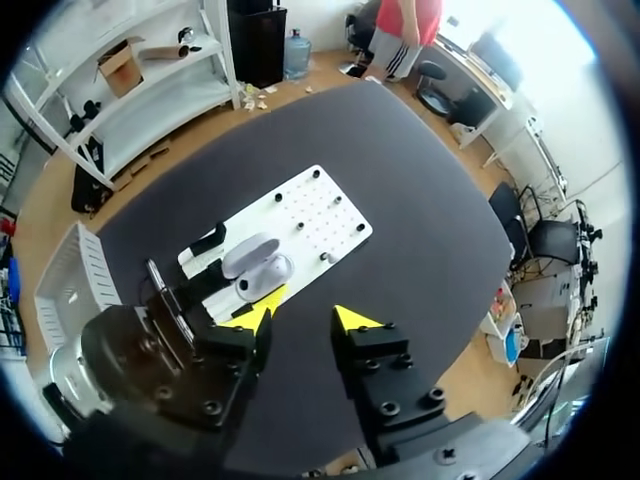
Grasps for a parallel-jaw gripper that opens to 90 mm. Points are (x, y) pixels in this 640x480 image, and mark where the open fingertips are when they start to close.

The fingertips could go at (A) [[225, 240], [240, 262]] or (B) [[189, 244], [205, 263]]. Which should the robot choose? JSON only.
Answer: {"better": "B", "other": "finger_hits_object"}

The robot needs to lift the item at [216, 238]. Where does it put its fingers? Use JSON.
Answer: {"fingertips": [[205, 232], [219, 253]]}

